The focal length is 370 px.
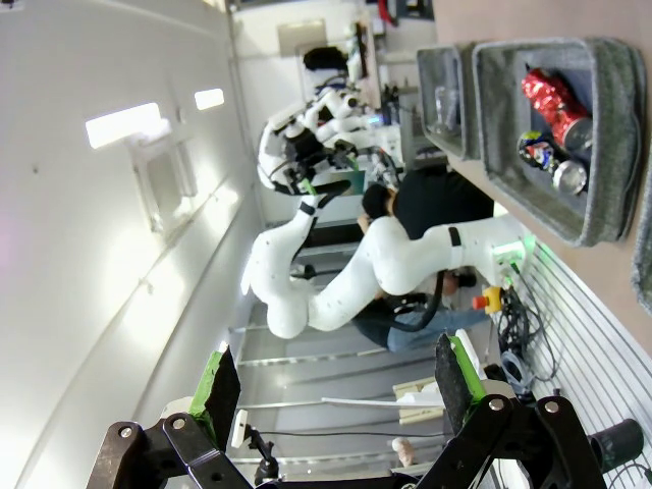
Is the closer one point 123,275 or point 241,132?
point 123,275

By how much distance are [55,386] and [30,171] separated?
3.549 ft

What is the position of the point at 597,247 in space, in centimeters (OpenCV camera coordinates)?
(35.1, -1.0, 38.4)

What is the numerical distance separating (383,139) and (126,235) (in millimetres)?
1806

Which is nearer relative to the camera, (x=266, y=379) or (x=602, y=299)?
(x=602, y=299)

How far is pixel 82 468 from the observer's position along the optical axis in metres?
1.443

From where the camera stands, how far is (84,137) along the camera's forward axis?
6.117 feet

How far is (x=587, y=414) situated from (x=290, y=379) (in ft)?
11.247

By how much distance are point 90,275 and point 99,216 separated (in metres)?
0.383

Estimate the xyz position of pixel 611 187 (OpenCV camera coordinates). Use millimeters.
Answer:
(293, -67, 292)

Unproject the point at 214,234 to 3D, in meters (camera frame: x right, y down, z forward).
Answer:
(-1.146, -0.208, 3.828)

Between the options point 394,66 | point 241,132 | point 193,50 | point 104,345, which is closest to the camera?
point 104,345

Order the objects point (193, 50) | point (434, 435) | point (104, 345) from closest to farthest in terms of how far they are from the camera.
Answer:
point (104, 345) < point (434, 435) < point (193, 50)

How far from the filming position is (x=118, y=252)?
218.1 cm

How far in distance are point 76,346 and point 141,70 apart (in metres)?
2.190

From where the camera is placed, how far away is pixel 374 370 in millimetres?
3769

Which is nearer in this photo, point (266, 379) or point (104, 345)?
point (104, 345)

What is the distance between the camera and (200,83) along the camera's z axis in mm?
3762

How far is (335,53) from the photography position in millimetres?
4785

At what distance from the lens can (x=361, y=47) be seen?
2057 millimetres

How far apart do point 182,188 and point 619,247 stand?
3.360 meters

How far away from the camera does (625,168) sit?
0.279m

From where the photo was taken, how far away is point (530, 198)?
1.567 ft
